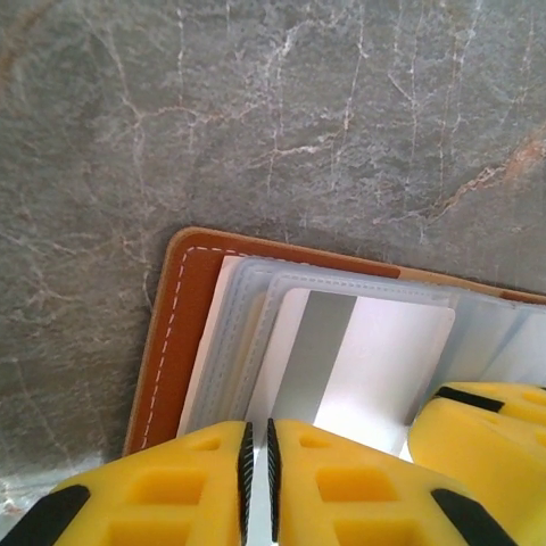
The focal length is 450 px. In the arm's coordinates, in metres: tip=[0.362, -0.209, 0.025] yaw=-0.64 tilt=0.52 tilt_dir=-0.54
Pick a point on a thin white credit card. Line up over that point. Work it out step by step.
Thin white credit card: at (372, 353)
Going straight down, the gripper lands at: (230, 404)
Offset right in the image ≈ 0.034 m
Offset up in the image ≈ 0.008 m
Image right, in the arm's axes = (cos(yaw), sin(yaw)) = (cos(-0.64), sin(-0.64)) = (0.802, -0.597)
Image up, in the arm's axes = (-sin(yaw), cos(yaw)) = (0.597, 0.802)
Move = offset right × image right + offset up × image up = 0.034 × (0.802, -0.597) + 0.008 × (0.597, 0.802) = (0.032, -0.014) m
New position = tip + move = (0.362, -0.209) + (0.032, -0.014) = (0.394, -0.223) m
Distance to move = √(0.032² + (-0.014)²) = 0.035 m
Lined up before the move (within 0.02 m)? 0.035 ≥ 0.02, so no
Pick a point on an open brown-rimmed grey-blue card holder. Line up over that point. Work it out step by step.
Open brown-rimmed grey-blue card holder: at (167, 341)
Going straight down, the gripper lands at: (230, 404)
Offset right in the image ≈ -0.014 m
Offset up in the image ≈ 0.023 m
Image right, in the arm's axes = (cos(yaw), sin(yaw)) = (cos(-0.64), sin(-0.64)) = (0.802, -0.597)
Image up, in the arm's axes = (-sin(yaw), cos(yaw)) = (0.597, 0.802)
Move = offset right × image right + offset up × image up = -0.014 × (0.802, -0.597) + 0.023 × (0.597, 0.802) = (0.003, 0.027) m
New position = tip + move = (0.362, -0.209) + (0.003, 0.027) = (0.365, -0.182) m
Distance to move = √(0.003² + 0.027²) = 0.027 m
Lined up before the move (within 0.02 m)? 0.027 ≥ 0.02, so no
